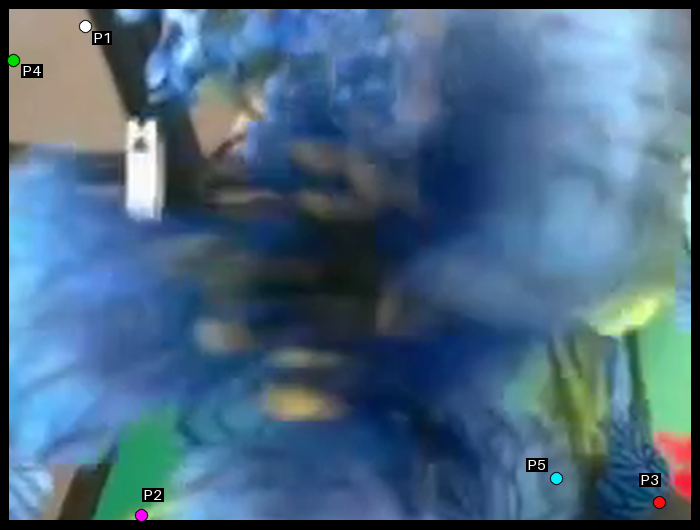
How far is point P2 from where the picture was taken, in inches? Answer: 19.8
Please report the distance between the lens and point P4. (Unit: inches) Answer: 99.1
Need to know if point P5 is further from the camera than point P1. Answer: nope
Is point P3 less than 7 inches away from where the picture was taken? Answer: yep
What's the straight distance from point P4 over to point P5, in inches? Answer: 103.9
